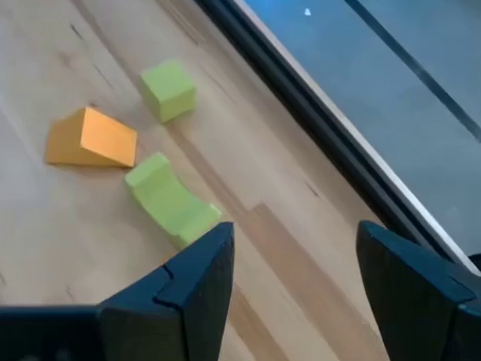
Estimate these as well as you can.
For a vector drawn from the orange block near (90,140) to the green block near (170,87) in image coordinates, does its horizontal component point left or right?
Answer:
right
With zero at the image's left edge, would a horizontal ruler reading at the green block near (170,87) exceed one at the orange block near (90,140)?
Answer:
yes
